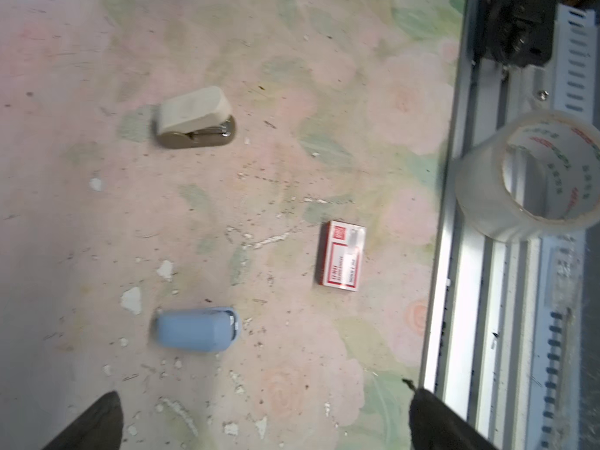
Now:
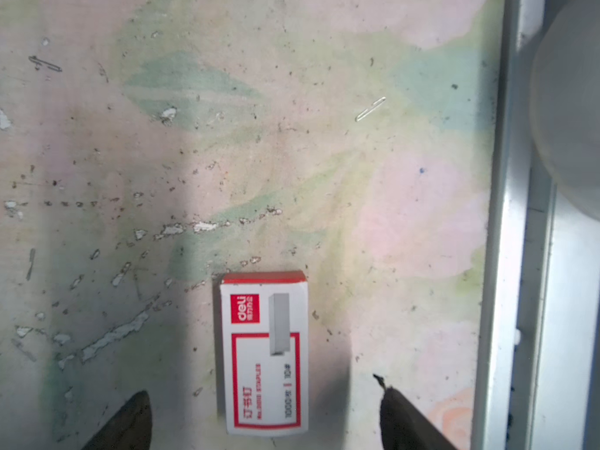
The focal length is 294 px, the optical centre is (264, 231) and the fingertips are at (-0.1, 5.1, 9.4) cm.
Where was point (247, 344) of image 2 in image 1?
[338, 247]
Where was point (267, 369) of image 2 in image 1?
[345, 259]
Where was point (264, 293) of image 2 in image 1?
[348, 228]
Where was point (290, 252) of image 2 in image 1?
[356, 220]
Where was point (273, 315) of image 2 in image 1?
[350, 238]
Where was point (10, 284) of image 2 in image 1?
[231, 206]
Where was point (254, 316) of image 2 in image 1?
[342, 236]
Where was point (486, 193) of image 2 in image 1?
[437, 214]
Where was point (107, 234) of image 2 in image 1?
[279, 195]
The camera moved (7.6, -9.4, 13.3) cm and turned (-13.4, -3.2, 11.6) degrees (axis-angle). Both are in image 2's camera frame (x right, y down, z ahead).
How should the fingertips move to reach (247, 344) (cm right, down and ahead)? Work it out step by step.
Same point in image 1: (338, 247)
Lens distortion: small
Without the rotation = (338, 247) rotated by (13.4, 3.2, -11.6) degrees = (352, 160)
Disparity in y = 160 - 344 = -184 px
Pixels from centre = 160 - 231 = -71 px
Depth = (focal length × move down - pixels from centre × move ahead) / disparity = (294 × (-9.4) - (-71) × 13.3) / (-184) = (-2763.6 - (-944.3)) / (-184) = -1819.3 / (-184) = 9.9 cm
Right of the camera ≈ -0.6 cm
Down from the camera ≈ 3.5 cm
Offset = (right, down, depth) - fingertips = (-0.6, 3.5, 9.9) - (-0.1, 5.1, 9.4) = (-0.5, -1.6, 0.5) cm
Is that point where the fingertips would close? maybe
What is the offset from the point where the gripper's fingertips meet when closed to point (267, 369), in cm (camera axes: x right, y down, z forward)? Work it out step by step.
Same point in image 1: (345, 259)
Lens distortion: small
Without the rotation = (345, 259) rotated by (13.4, 3.2, -11.6) degrees = (361, 171)
Disparity in y = 171 - 369 = -198 px
Pixels from centre = 171 - 231 = -60 px
Depth = (focal length × move down - pixels from centre × move ahead) / disparity = (294 × (-9.4) - (-60) × 13.3) / (-198) = (-2763.6 - (-798)) / (-198) = -1965.6 / (-198) = 9.9 cm
Right of the camera ≈ 0.1 cm
Down from the camera ≈ 4.3 cm
Offset = (right, down, depth) - fingertips = (0.1, 4.3, 9.9) - (-0.1, 5.1, 9.4) = (0.2, -0.8, 0.5) cm
Is that point where the fingertips would close? maybe
